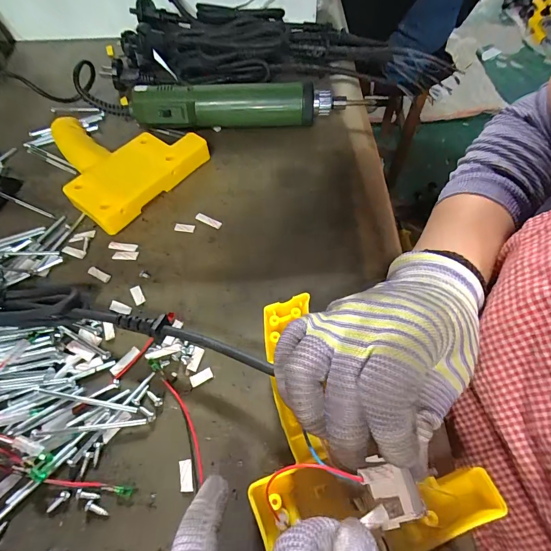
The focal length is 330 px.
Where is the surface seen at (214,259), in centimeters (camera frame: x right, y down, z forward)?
(-5.3, -1.4, 29.0)

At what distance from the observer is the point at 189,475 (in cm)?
20.8

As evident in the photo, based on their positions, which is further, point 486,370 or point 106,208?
point 106,208

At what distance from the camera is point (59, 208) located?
31.5 cm

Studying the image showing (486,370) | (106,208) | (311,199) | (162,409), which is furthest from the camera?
(311,199)

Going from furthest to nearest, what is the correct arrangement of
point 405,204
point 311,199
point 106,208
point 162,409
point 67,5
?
point 405,204 → point 67,5 → point 311,199 → point 106,208 → point 162,409

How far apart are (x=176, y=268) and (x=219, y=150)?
0.468ft

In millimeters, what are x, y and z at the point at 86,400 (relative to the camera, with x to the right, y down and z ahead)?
(-127, 84, 225)

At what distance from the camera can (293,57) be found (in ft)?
1.265

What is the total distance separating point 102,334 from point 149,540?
0.137 m

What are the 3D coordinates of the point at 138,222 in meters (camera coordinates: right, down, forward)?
(-0.125, -0.048, 0.306)

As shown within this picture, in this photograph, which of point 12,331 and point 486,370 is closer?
point 486,370

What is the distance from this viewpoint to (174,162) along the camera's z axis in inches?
12.35

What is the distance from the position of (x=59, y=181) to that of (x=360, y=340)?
1.061ft

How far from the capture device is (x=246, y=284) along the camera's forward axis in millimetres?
275

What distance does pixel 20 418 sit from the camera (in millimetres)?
222

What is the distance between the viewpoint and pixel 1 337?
24.7 cm

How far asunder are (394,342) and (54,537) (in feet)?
0.737

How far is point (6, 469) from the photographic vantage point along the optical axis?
207 mm

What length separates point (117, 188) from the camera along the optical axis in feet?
0.965

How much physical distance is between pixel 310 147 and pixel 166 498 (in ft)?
1.050

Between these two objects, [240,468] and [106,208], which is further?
[106,208]

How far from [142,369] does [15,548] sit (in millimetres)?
115
